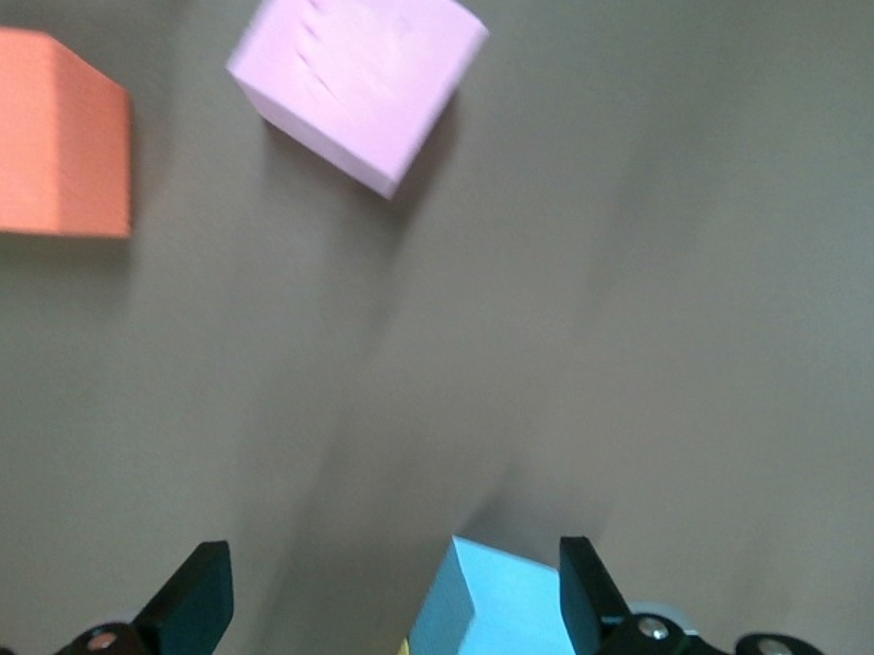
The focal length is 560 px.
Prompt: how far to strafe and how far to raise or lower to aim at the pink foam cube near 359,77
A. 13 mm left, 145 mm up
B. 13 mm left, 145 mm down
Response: A.

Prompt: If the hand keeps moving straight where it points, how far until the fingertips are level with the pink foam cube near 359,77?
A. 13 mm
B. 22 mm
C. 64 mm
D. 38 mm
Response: D.

